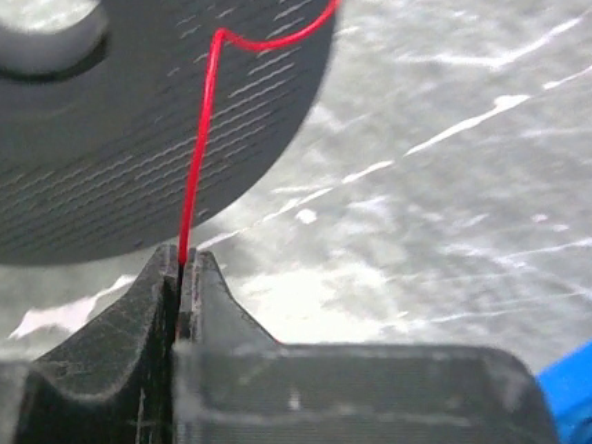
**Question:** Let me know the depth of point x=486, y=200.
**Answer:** Point x=486, y=200 appears at a camera distance of 33.4 centimetres.

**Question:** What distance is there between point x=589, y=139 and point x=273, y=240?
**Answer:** As the crow flies, point x=589, y=139 to point x=273, y=240 is 20.5 centimetres.

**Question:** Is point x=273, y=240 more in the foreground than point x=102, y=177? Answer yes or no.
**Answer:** no

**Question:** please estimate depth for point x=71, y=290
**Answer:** The estimated depth of point x=71, y=290 from the camera is 26.5 centimetres.

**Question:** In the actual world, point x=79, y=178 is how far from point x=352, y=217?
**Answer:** Point x=79, y=178 and point x=352, y=217 sit about 15.6 centimetres from each other.

